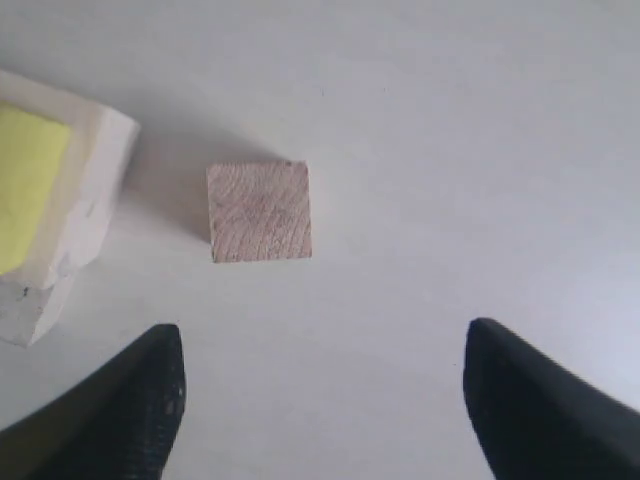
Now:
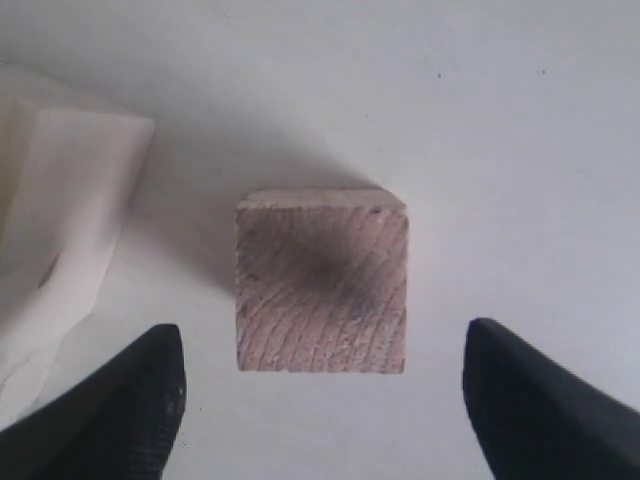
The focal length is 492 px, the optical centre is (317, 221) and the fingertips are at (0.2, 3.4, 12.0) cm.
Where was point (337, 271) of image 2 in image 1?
[269, 199]
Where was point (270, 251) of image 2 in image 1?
[229, 189]
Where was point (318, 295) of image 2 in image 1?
[258, 214]
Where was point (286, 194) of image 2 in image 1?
[235, 159]
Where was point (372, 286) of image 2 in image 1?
[290, 207]
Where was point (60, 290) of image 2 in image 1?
[89, 228]
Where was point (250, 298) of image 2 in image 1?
[218, 218]
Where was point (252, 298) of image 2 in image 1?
[219, 218]
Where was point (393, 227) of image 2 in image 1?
[299, 173]
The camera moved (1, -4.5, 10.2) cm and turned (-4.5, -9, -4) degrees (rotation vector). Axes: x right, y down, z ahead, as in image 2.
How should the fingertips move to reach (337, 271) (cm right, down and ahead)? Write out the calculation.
Same point in image 1: (269, 199)
Lens distortion: small
Corrected for the turn = (269, 199) rotated by (4.5, 9, 4) degrees = (349, 160)
Disparity in y = 160 - 271 = -111 px
Pixels from centre = 160 - 221 = -61 px
Depth = (focal length * move down - pixels from centre * move ahead) / disparity = (492 * (-4.5) - (-61) * 10.2) / (-111) = (-2214 - (-622.2)) / (-111) = -1591.8 / (-111) = 14.3 cm
Right of the camera = (x - centre x) * depth / focal length = (337 - 317) * 14.3 / 492 = 0.6 cm
Down from the camera = (y - centre y) * depth / focal length = (271 - 221) * 14.3 / 492 = 1.5 cm
Offset = (right, down, depth) - fingertips = (0.6, 1.5, 14.3) - (0.2, 3.4, 12.0) = (0.4, -1.9, 2.3) cm
Between the fingers? no
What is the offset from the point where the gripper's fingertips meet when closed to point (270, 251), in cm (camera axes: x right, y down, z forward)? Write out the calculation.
Same point in image 1: (229, 189)
Lens distortion: small
Corrected for the turn = (229, 189) rotated by (4.5, 9, 4) degrees = (311, 147)
Disparity in y = 147 - 251 = -104 px
Pixels from centre = 147 - 221 = -74 px
Depth = (focal length * move down - pixels from centre * move ahead) / disparity = (492 * (-4.5) - (-74) * 10.2) / (-104) = (-2214 - (-754.8)) / (-104) = -1459.2 / (-104) = 14.0 cm
Right of the camera = (x - centre x) * depth / focal length = (270 - 317) * 14.0 / 492 = -1.3 cm
Down from the camera = (y - centre y) * depth / focal length = (251 - 221) * 14.0 / 492 = 0.9 cm
Offset = (right, down, depth) - fingertips = (-1.3, 0.9, 14.0) - (0.2, 3.4, 12.0) = (-1.5, -2.5, 2.0) cm
Between the fingers? no
